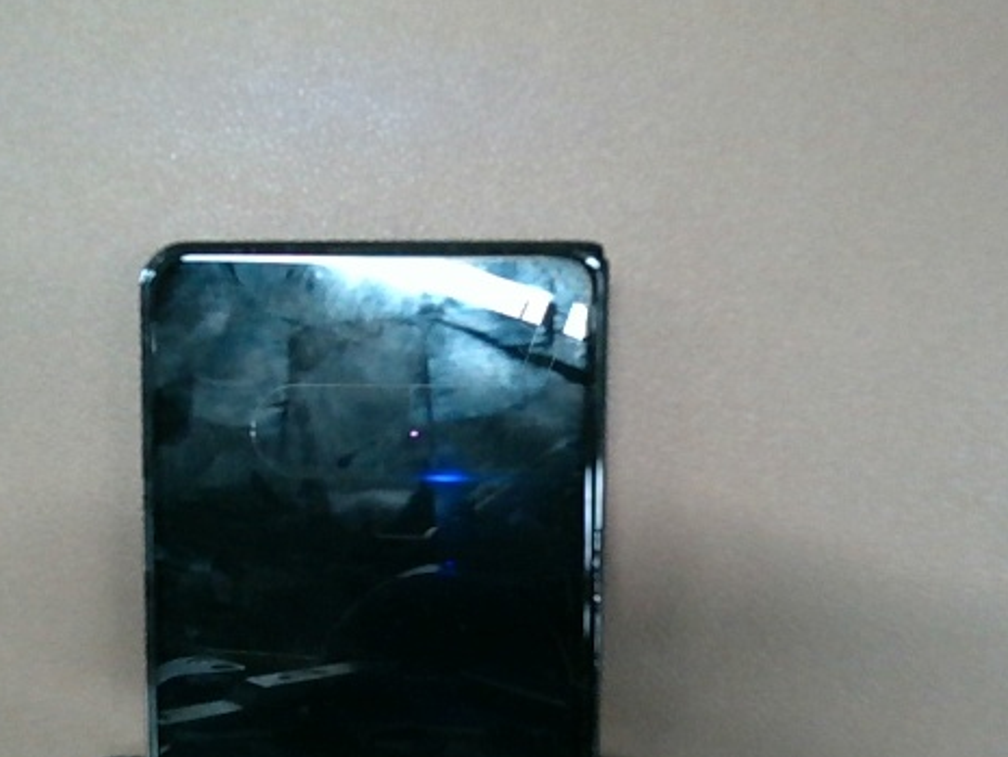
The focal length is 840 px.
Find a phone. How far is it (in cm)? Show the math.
Location: (373, 417)
Opposite edges: (148, 620), (599, 620)
Apparent size = 599 − 148 = 451 px
Actual size ≈ 7.1 cm
Depth = focal length × actual size ÷ apparent size = 840 × 7.1 ÷ 451 = 13.2 cm
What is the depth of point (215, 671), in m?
0.13
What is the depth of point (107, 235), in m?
0.14
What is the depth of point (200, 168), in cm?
13.7
